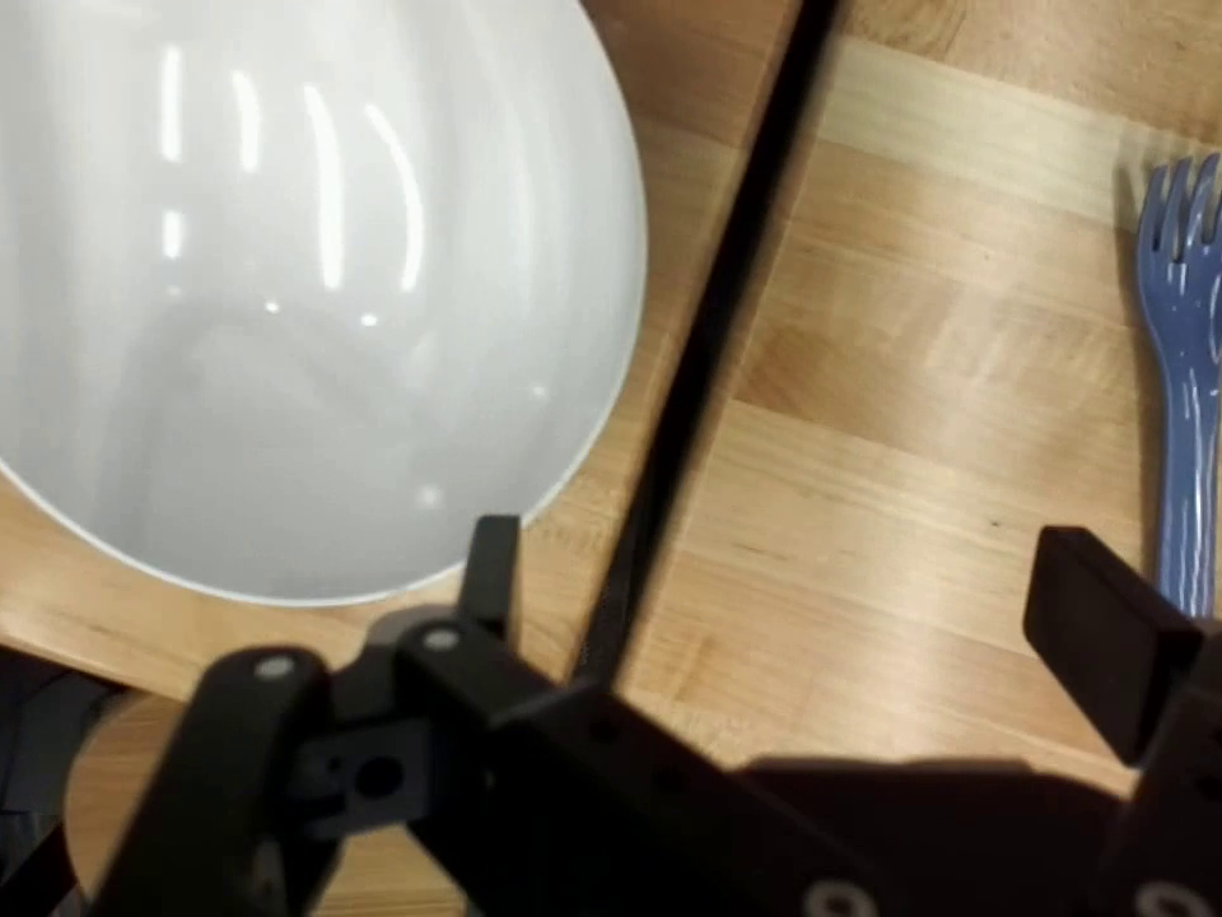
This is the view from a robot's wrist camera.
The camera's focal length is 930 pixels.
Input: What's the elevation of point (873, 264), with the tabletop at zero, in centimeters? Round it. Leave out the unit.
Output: 0
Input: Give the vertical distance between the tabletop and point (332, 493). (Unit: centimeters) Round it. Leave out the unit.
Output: 4
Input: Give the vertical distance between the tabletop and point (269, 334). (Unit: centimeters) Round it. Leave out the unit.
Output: 2
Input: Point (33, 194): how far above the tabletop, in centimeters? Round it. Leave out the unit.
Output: 5
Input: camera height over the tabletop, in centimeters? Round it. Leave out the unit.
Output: 28
